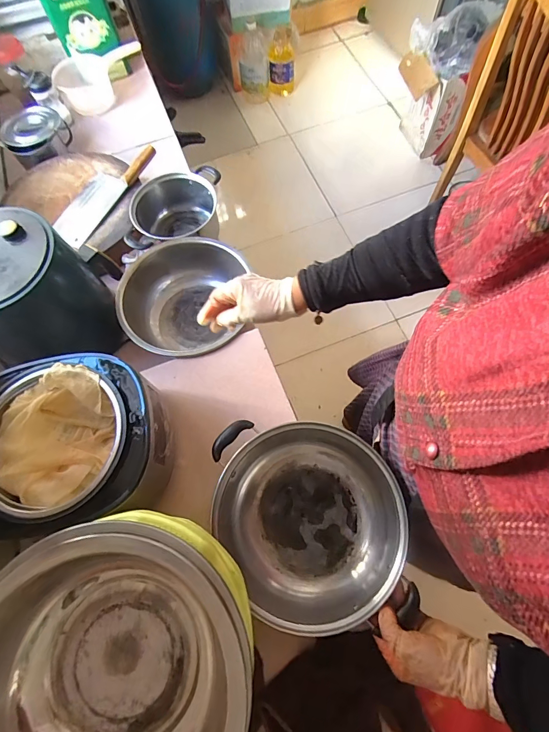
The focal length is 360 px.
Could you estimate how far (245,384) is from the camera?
67.1 centimetres

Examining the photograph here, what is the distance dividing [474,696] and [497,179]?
1.647 ft

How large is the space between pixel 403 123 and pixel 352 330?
121.9 cm

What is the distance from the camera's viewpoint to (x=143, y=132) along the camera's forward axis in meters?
1.09

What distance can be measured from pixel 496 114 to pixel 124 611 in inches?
64.82

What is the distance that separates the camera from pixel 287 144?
1.90 meters

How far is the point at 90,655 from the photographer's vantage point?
0.42 m

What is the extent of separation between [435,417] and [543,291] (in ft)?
0.37

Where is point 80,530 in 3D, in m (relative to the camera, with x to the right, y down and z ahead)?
(-0.210, 0.178, 0.391)

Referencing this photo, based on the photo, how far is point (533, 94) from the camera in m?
1.02

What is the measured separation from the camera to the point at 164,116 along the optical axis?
1.12 metres

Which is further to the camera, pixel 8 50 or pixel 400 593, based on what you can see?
pixel 8 50

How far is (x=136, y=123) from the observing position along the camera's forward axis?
3.668ft

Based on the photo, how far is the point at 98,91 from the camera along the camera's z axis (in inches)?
43.86

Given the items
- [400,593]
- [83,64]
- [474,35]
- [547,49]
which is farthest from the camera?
[474,35]

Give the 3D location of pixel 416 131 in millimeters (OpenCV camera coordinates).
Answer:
(674, -1115, 1723)

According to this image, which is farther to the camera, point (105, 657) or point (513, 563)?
point (105, 657)

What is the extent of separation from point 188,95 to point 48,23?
3.688 feet

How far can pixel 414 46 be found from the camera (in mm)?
1542

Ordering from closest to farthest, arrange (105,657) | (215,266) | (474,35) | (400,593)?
(105,657) → (400,593) → (215,266) → (474,35)

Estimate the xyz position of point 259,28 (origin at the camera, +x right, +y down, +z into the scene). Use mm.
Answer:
(-70, -1636, 1754)

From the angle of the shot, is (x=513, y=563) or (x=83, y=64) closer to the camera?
(x=513, y=563)

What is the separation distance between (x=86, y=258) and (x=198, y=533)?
59.8 centimetres
